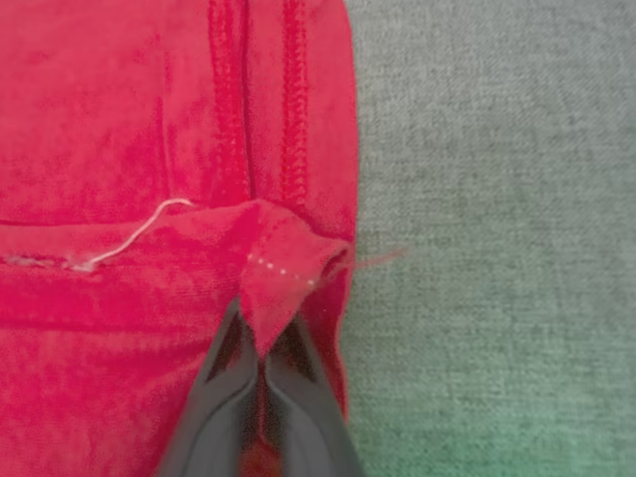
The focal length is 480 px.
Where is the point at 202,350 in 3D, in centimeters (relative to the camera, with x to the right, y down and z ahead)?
(-2.4, 2.3, 9.7)

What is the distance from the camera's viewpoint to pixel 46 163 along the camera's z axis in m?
0.114

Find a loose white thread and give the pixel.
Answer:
(130,234)

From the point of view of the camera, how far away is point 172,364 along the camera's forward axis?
0.319ft

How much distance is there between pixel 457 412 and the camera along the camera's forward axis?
0.093 metres

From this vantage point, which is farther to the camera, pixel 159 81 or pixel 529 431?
pixel 159 81

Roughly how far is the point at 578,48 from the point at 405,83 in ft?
0.136

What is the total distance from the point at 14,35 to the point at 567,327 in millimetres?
160

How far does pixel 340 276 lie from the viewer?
98 mm

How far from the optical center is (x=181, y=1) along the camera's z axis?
125 mm

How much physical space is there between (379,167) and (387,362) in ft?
0.140

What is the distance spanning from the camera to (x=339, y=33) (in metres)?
0.123

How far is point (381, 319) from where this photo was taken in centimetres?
9.9

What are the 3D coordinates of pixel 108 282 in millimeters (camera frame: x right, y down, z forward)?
(-45, 10, 99)

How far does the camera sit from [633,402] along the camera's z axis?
0.092m

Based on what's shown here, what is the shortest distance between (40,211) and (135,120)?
33 mm

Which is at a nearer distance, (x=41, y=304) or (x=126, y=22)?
(x=41, y=304)
